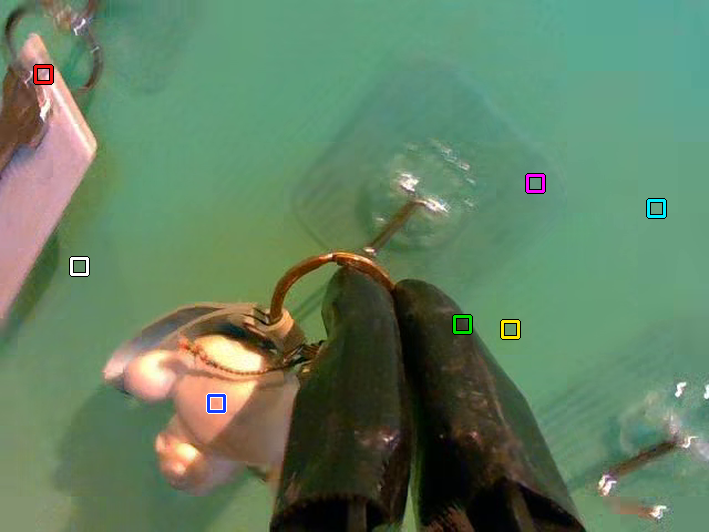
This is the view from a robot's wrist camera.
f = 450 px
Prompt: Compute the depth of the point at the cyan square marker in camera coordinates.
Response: 0.115 metres.

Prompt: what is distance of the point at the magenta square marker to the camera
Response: 0.120 metres.

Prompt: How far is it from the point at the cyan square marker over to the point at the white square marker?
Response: 0.182 metres.

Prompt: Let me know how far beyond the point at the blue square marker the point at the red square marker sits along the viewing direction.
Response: 0.031 metres.

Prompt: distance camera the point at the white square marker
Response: 0.159 metres.

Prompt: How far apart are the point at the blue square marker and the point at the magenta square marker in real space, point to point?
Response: 0.098 metres.

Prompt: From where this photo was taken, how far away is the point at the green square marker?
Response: 0.076 metres.

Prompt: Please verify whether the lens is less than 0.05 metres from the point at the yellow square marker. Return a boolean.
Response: False

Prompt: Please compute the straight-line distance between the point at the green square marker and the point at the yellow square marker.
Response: 0.064 metres.

